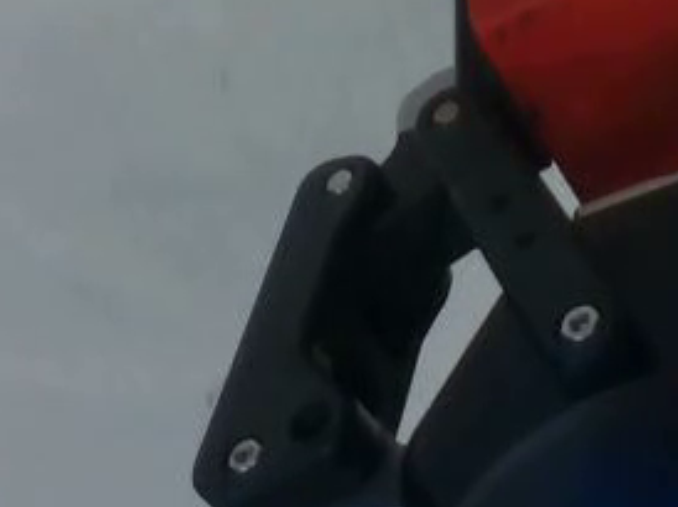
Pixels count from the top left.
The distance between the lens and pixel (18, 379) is 653 mm.
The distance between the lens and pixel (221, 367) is 648 mm.
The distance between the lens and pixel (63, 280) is 612 mm.
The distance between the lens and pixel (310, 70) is 536 mm.
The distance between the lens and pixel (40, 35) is 528 mm.
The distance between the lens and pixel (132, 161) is 568 mm.
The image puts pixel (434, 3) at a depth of 515 mm.
